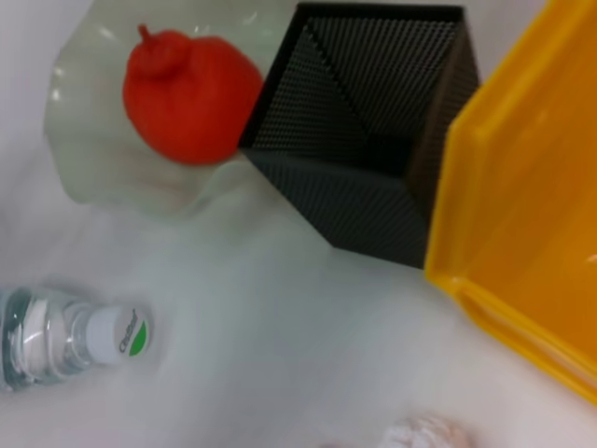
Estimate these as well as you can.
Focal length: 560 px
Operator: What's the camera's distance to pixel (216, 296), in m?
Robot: about 0.327 meters
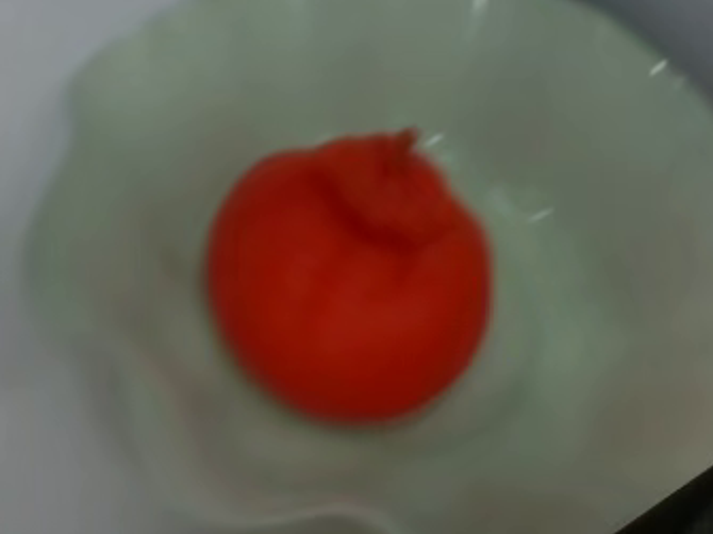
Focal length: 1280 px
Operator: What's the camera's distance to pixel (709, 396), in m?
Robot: about 0.364 meters
